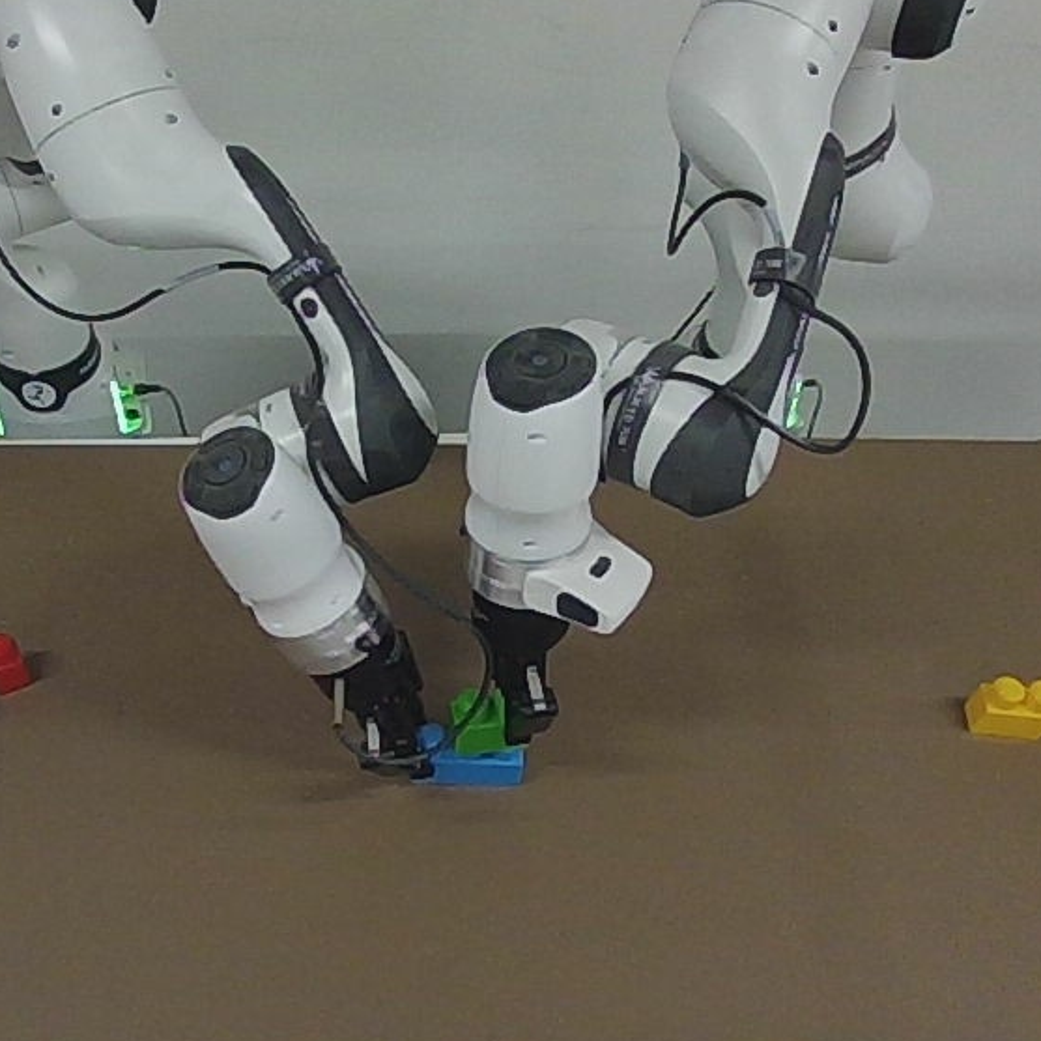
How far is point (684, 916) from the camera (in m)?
0.936
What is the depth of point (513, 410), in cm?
69.5
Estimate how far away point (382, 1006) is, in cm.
88.6
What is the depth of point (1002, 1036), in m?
0.878
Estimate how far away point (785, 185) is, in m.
0.736
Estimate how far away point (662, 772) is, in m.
1.014
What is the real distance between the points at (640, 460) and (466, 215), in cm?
112.4
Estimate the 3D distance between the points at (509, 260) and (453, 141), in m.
0.224
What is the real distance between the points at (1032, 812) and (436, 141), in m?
1.193
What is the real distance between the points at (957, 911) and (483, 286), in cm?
125.8
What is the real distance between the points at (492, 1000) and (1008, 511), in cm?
76.7
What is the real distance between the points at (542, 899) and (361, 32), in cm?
118.6
